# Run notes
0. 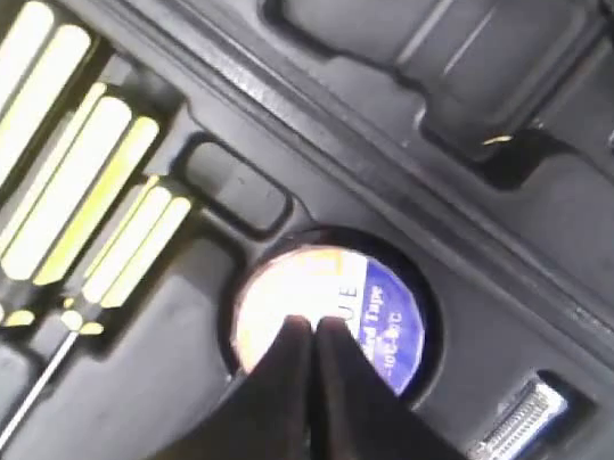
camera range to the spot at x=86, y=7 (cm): 14
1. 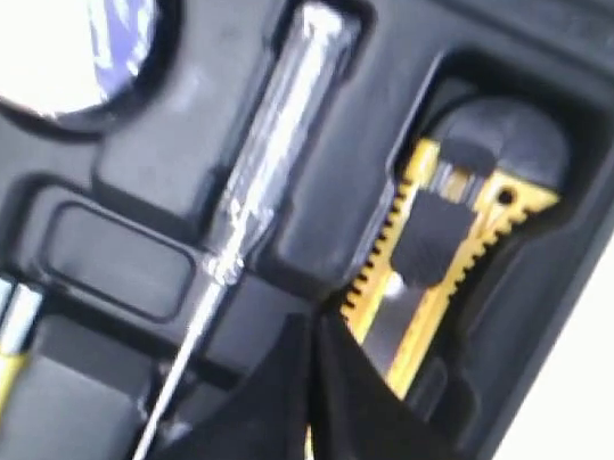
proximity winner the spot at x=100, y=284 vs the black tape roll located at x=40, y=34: black tape roll located at x=40, y=34
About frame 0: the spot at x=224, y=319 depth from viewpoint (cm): 16
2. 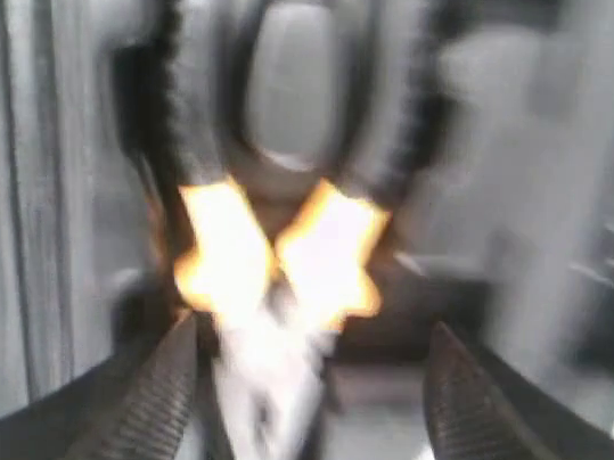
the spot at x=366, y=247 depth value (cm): 13
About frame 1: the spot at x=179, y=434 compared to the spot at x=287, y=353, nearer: spot at x=287, y=353
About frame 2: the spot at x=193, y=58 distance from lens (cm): 11
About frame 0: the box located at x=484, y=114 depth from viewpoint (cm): 16
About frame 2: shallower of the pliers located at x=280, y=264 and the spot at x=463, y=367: spot at x=463, y=367
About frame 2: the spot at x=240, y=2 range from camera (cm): 10
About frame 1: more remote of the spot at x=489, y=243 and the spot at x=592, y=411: spot at x=592, y=411
